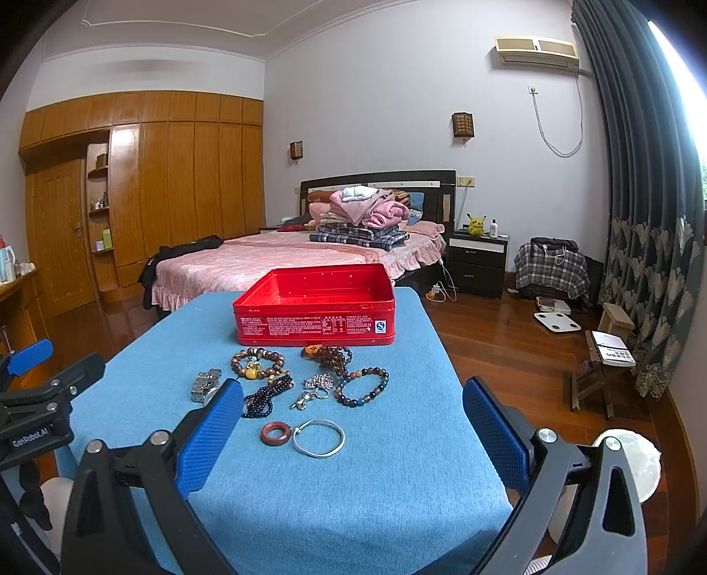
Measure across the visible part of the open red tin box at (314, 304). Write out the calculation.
Physical size ≈ 23.7 cm
Endpoints: (232, 305), (395, 304)
Apparent size = √((395 − 232)² + (305 − 304)²) = 163 px
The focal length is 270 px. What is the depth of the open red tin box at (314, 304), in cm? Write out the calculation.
Depth = focal length × physical size ÷ apparent size = 270 × 23.7 ÷ 163 = 39.3 cm
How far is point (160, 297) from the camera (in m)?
1.51
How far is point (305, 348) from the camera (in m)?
0.38
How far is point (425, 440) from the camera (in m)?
0.22
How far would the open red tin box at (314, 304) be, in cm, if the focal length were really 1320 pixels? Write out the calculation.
Depth = focal length × physical size ÷ apparent size = 1320 × 23.7 ÷ 163 = 191.9 cm
